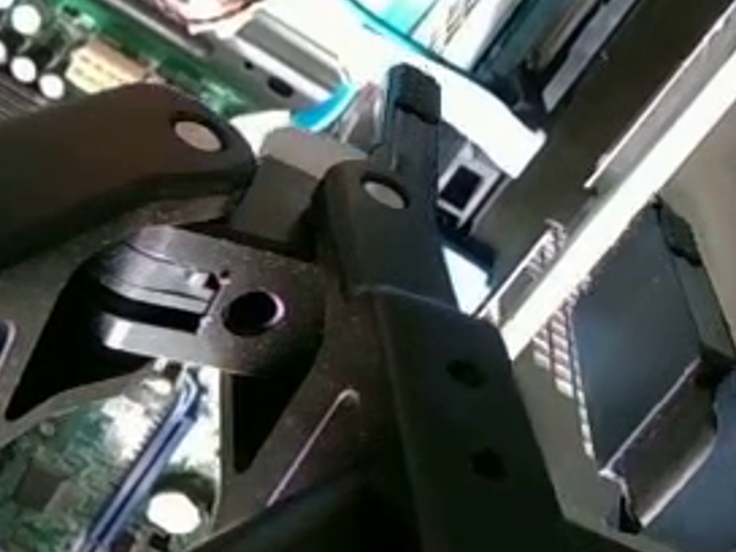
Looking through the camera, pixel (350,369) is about 9 cm away.
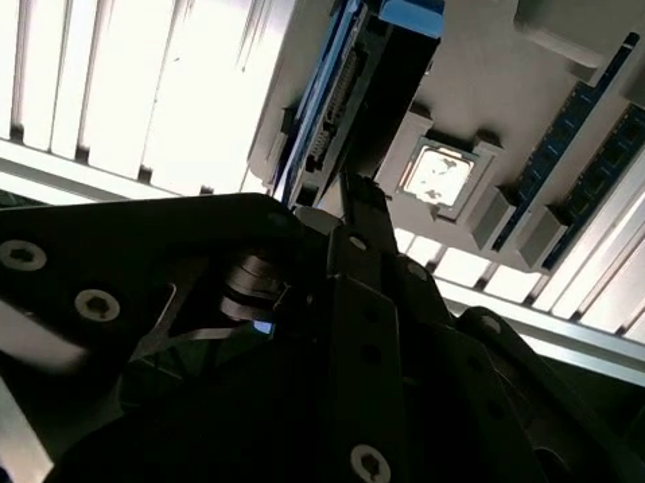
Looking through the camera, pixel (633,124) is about 30 cm away.
